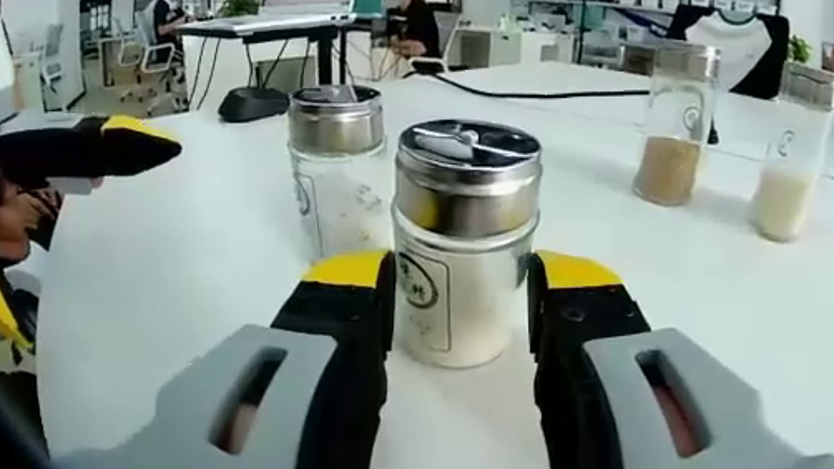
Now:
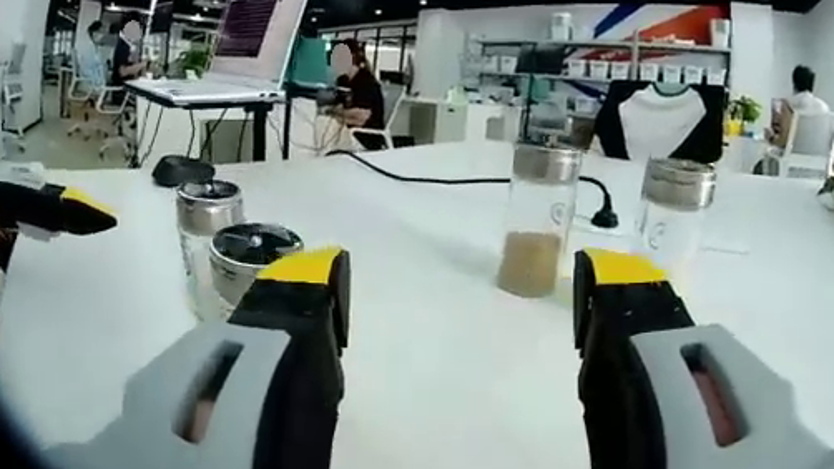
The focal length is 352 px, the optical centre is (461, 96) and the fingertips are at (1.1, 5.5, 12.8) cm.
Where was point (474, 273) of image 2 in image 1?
[604, 182]
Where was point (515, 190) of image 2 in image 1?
[651, 91]
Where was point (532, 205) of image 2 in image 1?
[663, 109]
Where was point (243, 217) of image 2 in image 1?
[382, 130]
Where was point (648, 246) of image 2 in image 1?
[776, 154]
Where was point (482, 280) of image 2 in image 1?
[616, 188]
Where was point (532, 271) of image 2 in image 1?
[670, 179]
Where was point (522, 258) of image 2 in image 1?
[660, 165]
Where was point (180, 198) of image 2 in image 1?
[295, 108]
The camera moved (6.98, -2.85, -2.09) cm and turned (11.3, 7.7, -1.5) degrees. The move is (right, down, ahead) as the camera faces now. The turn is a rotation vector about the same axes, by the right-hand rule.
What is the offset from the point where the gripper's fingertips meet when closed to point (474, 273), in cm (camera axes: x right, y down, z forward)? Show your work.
Same point in image 1: (604, 182)
Lens distortion: too large to triangulate
Depth ~ 27.9 cm
Right of the camera ~ 1.1 cm
Down from the camera ~ 15.5 cm
From the fingertips = (right, down, depth) - fingertips = (1.1, 15.5, 27.9) - (1.1, 5.5, 12.8) = (0.0, 10.0, 15.1) cm
If I closed now, would that point be between the fingertips? no
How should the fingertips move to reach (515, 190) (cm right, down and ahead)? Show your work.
Same point in image 1: (651, 91)
Lens distortion: too large to triangulate
Depth ~ 25.8 cm
Right of the camera ~ 4.1 cm
Down from the camera ~ 7.1 cm
From the fingertips = (right, down, depth) - fingertips = (4.1, 7.1, 25.8) - (1.1, 5.5, 12.8) = (3.0, 1.6, 13.0) cm
If I closed now, would that point be between the fingertips? no
